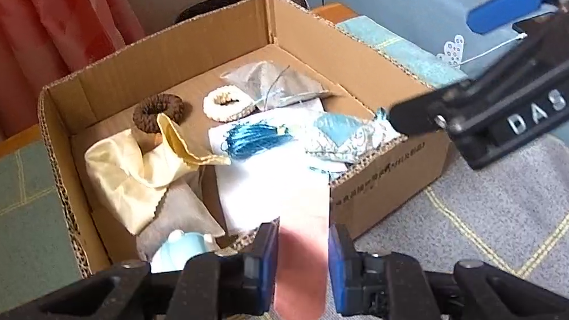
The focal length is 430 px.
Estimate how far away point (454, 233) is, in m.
0.293
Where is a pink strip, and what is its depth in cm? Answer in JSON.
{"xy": [301, 291], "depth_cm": 14.9}
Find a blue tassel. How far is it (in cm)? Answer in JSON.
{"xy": [246, 139], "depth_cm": 31.8}
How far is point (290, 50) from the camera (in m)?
0.444
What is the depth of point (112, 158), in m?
0.307
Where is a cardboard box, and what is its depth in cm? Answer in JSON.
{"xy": [183, 60], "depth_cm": 41.1}
